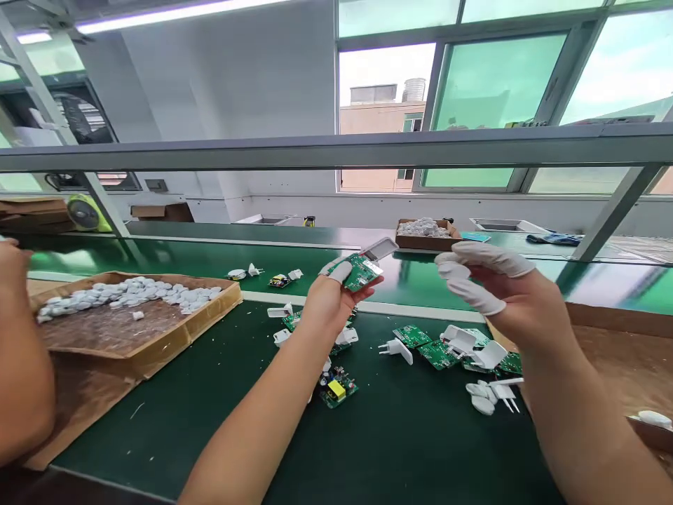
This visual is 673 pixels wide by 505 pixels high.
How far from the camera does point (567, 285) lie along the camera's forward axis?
85.5 cm

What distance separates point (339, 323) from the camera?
0.777 feet

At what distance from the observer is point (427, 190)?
90.09 inches

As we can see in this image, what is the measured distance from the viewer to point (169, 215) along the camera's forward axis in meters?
2.79

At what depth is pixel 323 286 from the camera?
23.9cm

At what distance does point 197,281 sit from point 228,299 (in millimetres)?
152

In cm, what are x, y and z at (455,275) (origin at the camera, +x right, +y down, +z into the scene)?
(8.8, 2.3, 16.1)

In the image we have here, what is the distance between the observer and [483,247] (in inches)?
5.94

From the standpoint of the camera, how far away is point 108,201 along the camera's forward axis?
3.706ft

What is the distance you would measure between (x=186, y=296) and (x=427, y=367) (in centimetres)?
56.4

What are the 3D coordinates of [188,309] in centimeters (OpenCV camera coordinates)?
(-34.3, 17.5, 51.6)

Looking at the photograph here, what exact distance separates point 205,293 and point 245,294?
9.2cm

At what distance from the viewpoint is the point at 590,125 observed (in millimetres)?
286

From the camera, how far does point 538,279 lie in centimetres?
14.2

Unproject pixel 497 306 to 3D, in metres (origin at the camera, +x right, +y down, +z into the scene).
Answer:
(0.110, 0.049, 0.147)
